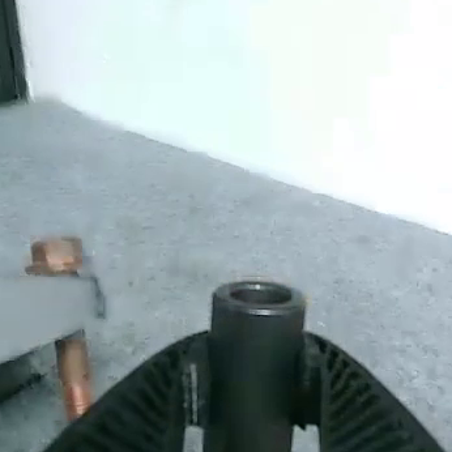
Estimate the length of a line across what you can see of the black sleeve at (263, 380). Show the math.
Physical size ≈ 2.1 cm
Edges: (200, 376), (302, 383)
Size in the image = √((302 - 200)² + (383 - 376)²) = 102 px
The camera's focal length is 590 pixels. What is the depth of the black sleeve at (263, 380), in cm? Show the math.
Depth = focal length · physical size / size in the image = 590 · 2.1 / 102 = 12.1 cm
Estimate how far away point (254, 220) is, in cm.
48.6
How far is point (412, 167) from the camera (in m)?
0.491
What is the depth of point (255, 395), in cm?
11.6
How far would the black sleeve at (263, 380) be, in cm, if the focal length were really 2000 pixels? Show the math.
Depth = focal length · physical size / size in the image = 2000 · 2.1 / 102 = 41.2 cm
